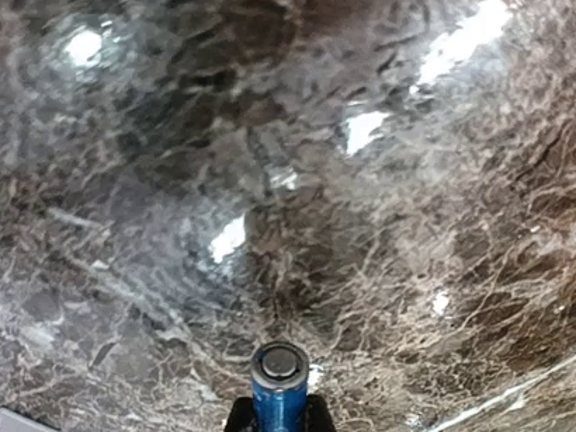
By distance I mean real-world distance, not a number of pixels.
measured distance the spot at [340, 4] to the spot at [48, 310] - 98 millimeters
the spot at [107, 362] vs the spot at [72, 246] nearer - the spot at [72, 246]
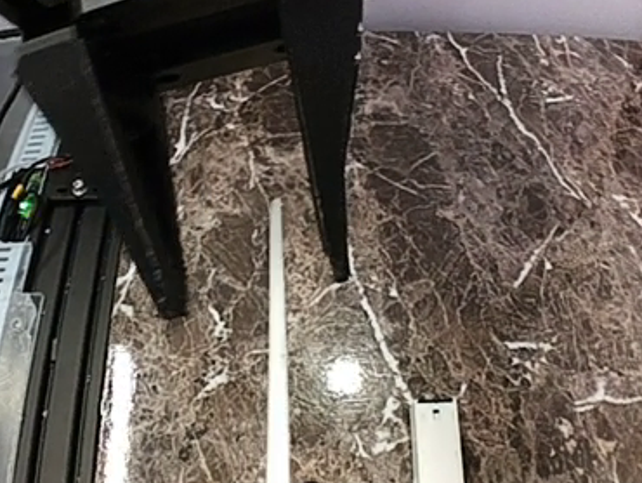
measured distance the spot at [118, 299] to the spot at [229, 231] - 108 millimeters
